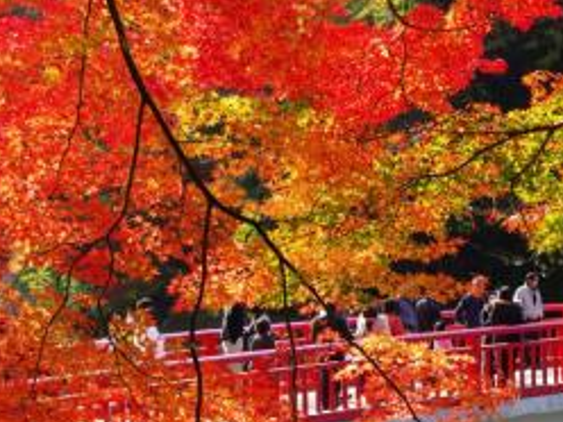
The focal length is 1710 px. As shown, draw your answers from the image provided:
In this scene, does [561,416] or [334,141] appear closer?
[334,141]

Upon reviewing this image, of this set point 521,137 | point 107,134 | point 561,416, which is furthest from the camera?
point 561,416

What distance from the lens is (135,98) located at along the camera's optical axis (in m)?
13.3

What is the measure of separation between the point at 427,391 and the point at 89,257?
3347 millimetres

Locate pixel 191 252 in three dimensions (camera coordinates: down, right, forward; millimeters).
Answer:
(289, -612, 11810)

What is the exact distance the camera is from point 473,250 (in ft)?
96.7

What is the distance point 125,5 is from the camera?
12.9 metres

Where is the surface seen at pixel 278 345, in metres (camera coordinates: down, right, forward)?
(1.26, -0.03, 16.03)

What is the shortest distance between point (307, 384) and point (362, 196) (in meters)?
5.29

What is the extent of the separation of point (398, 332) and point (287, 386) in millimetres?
2709

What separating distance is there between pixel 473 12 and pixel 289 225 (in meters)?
5.38

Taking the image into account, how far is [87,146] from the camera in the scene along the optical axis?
45.5 ft

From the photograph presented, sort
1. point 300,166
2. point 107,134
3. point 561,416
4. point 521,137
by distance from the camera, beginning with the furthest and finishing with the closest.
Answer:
1. point 561,416
2. point 107,134
3. point 300,166
4. point 521,137

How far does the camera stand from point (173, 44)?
1324cm

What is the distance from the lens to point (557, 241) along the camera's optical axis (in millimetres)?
10672

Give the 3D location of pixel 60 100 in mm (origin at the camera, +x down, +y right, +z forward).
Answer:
(-841, -1688, 13335)

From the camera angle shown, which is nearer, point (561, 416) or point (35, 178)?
point (35, 178)

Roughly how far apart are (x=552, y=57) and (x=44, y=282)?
366 inches

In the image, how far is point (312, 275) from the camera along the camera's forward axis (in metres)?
13.1

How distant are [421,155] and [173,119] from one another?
10.4 ft

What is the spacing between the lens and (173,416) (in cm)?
1298

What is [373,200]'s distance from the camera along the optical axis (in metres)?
11.0
